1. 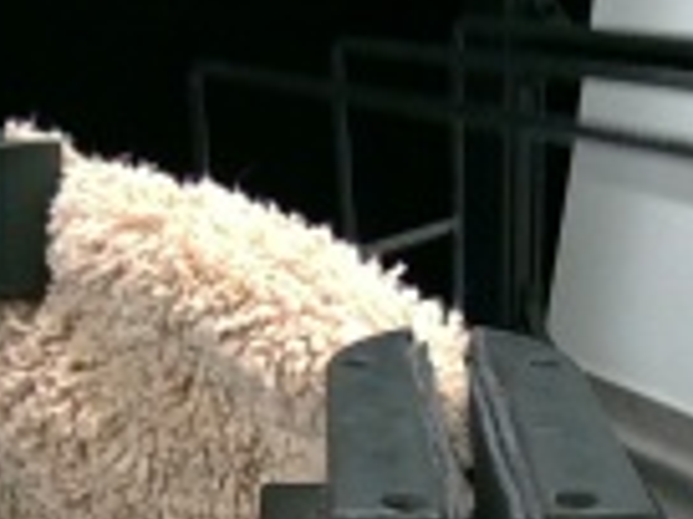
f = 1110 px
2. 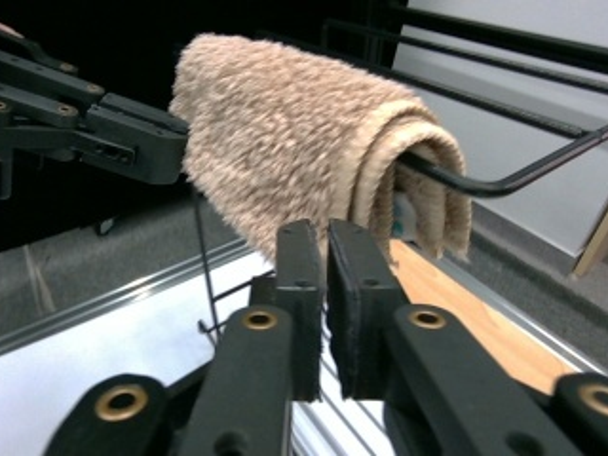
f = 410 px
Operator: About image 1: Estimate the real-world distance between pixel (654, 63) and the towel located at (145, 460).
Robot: ~118.6 centimeters
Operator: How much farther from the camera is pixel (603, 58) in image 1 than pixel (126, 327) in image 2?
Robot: 93.3 centimeters
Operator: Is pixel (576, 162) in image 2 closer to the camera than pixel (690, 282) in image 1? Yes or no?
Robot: yes
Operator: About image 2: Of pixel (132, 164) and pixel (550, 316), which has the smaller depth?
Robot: pixel (132, 164)
